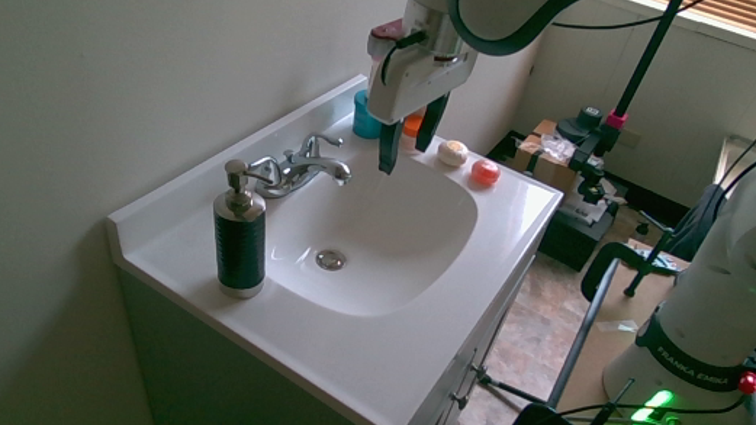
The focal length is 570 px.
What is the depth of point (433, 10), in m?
0.64
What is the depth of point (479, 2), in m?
0.52
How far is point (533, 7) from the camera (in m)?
0.51
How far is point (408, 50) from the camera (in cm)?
65.8
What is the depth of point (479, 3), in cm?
52.0
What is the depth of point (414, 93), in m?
0.69
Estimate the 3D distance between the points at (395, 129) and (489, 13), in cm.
22.7
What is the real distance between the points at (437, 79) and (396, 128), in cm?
8.0
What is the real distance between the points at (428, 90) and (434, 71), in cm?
2.4
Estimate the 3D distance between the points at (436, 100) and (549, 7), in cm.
28.8
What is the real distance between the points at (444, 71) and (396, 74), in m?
0.11
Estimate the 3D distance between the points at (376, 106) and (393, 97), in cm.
2.4
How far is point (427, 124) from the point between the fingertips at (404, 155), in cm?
5.6
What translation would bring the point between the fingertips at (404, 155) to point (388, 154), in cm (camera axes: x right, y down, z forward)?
-2.5, 0.6, -5.2
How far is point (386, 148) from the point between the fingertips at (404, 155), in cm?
6.3
